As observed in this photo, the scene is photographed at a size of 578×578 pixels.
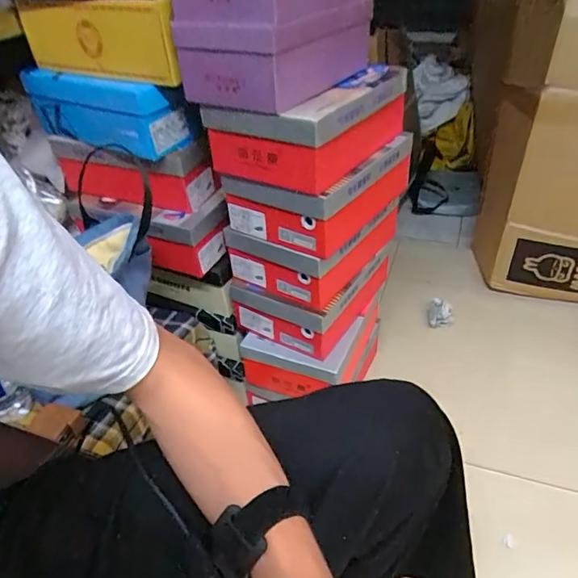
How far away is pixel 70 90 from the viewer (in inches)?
33.00

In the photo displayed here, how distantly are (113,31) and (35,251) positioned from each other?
608mm

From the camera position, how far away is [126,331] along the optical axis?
32.9cm

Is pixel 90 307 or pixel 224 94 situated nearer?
pixel 90 307

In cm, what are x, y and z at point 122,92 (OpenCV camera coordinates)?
(-27.5, -32.4, 78.8)

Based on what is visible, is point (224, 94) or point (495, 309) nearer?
point (224, 94)

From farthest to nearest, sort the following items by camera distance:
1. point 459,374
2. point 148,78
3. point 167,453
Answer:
1. point 459,374
2. point 148,78
3. point 167,453

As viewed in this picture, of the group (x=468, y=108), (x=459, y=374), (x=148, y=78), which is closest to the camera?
(x=148, y=78)

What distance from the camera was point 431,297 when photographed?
1.25 meters

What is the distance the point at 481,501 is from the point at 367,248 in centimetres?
49.3

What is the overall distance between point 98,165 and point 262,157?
1.200 feet

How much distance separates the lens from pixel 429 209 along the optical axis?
1.67 metres

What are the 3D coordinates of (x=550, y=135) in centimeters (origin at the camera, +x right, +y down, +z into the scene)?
(56.8, -33.3, 103.5)

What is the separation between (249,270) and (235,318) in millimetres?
132

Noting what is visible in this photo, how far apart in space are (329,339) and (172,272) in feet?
1.18

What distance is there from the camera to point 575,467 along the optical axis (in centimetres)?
112.3

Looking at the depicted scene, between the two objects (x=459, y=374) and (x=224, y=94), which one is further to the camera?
(x=459, y=374)

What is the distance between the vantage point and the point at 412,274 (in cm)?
126.1

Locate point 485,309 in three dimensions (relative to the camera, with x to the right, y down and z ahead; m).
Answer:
(0.515, 0.054, 1.251)

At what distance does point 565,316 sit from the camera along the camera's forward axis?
1215mm

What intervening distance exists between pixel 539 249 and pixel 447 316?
0.28 m

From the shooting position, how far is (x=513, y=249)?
124.6 centimetres

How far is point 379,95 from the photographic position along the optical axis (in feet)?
2.51
